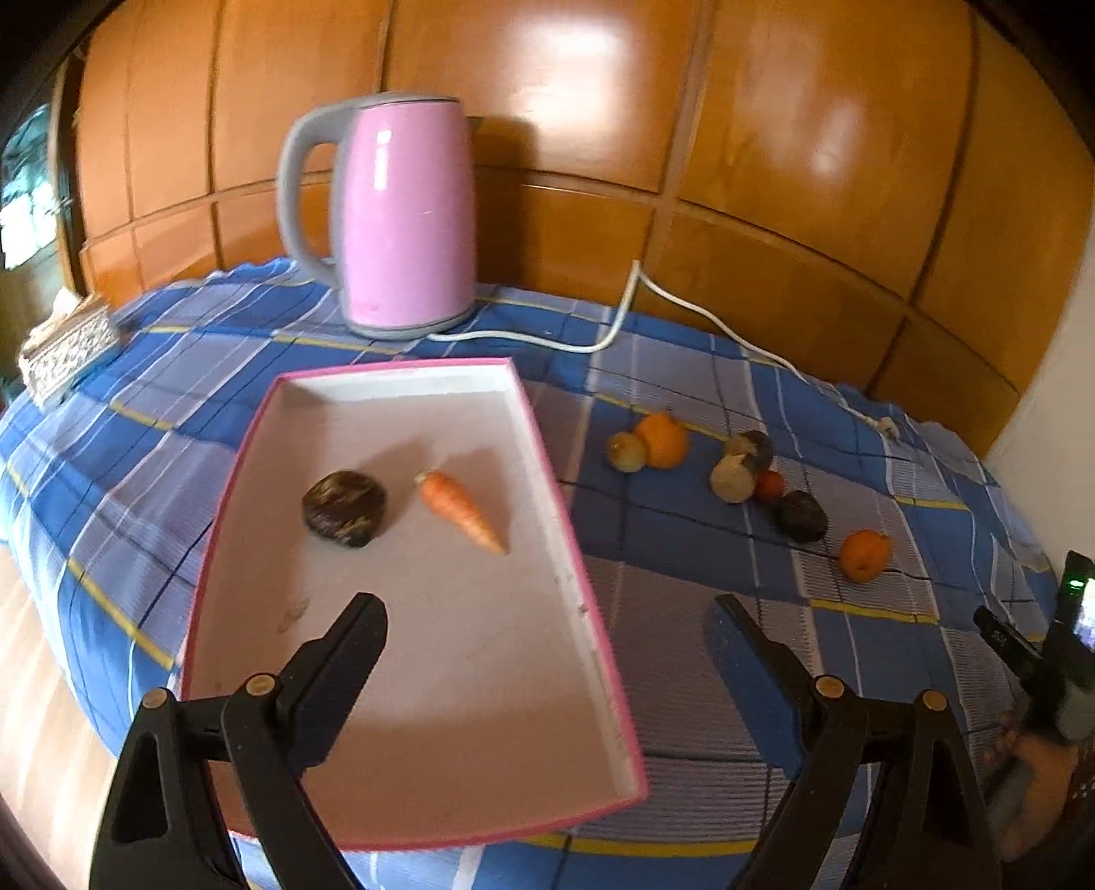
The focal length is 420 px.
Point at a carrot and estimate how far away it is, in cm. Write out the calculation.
Location: (439, 489)
Opposite edges: (422, 474), (503, 554)
Span in pixels = sqrt((503 - 422)**2 + (554 - 474)**2) = 114 px
Real span ~ 6.5 cm
Distance from the camera = focal length * real span / span in pixels = 420 * 6.5 / 114 = 23.9 cm
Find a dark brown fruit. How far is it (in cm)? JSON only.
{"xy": [343, 505], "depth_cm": 20.3}
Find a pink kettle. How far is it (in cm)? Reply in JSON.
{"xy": [401, 273], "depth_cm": 33.7}
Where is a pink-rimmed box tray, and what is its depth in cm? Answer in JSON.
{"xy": [488, 724], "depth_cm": 15.9}
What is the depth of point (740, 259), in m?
0.43
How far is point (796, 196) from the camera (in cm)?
35.5
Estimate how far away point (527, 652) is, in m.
0.19
